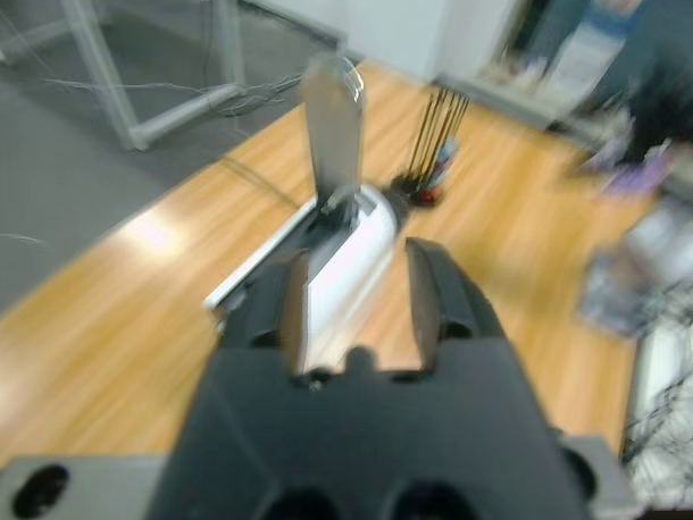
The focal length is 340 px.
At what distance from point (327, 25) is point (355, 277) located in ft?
8.996

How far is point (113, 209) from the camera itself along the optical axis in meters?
1.566

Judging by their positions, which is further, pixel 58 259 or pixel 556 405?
pixel 58 259

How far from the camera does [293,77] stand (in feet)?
7.547

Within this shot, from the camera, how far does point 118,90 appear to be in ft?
5.079

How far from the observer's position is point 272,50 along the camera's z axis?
2468mm

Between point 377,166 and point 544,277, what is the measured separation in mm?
385

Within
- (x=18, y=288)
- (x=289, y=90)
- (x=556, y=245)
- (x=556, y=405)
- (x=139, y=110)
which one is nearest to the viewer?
(x=556, y=405)

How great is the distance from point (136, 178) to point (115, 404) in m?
1.570

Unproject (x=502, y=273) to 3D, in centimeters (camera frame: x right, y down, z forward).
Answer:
(27.1, 2.3, 58.0)

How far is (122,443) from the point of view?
1.285 ft

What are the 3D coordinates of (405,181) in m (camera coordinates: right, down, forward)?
(0.117, -0.157, 0.679)

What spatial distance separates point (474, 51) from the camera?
198.9 cm

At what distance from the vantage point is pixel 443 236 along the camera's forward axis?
2.032 ft

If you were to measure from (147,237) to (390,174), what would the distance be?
1.518 ft

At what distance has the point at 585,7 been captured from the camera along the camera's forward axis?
168.3 cm

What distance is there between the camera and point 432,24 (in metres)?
1.868

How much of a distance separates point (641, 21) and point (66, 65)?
322.4 centimetres

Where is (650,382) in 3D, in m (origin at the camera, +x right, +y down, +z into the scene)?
(0.459, 0.184, 0.484)

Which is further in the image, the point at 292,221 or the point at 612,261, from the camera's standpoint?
the point at 612,261

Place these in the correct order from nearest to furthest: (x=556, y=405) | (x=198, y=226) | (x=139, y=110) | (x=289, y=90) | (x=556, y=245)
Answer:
(x=556, y=405)
(x=198, y=226)
(x=556, y=245)
(x=139, y=110)
(x=289, y=90)

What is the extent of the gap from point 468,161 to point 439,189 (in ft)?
0.544

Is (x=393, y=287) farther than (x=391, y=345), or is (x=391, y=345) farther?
(x=393, y=287)
